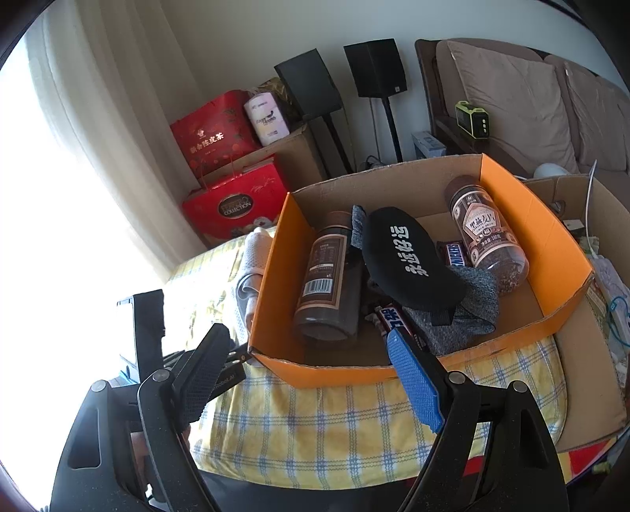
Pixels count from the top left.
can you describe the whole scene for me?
an open cardboard box with an orange inside edge sits on a yellow plaid cloth, holding two bottles, some grey fabric and a black item with white writing. behind it are red gift bags, two black speakers on stands and a brown couch with cushions. black gripper parts show at the bottom, and bright light comes in past a sheer curtain on the left.
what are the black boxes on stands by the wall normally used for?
they look like speakers, which are normally used for playing sound.
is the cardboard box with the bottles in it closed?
no, it's open at the top.
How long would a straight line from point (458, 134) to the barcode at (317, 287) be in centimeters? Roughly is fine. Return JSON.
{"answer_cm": 68}
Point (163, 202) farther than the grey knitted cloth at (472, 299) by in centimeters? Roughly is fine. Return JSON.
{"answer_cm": 34}
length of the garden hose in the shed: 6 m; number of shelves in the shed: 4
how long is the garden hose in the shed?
the garden hose in the shed is 6 m long.
